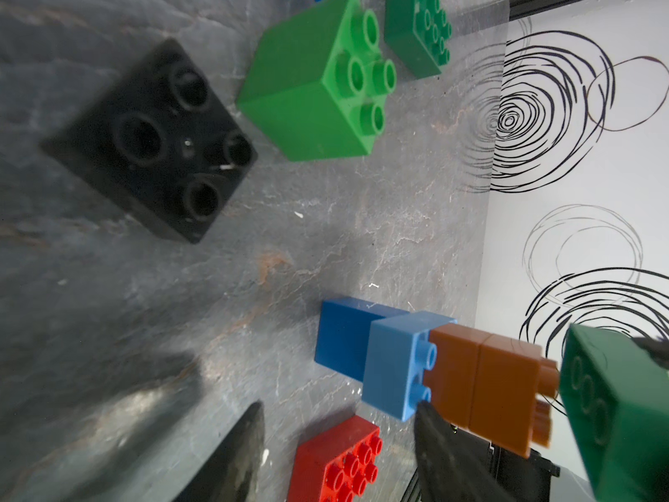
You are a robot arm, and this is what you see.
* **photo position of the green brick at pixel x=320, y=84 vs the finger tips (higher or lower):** higher
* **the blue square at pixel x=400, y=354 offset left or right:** right: 24 mm
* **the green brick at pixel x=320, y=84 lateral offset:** left: 5 mm
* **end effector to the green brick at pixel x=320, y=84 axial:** 27 mm
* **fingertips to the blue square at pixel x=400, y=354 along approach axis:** 17 mm
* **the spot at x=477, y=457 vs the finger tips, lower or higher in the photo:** lower
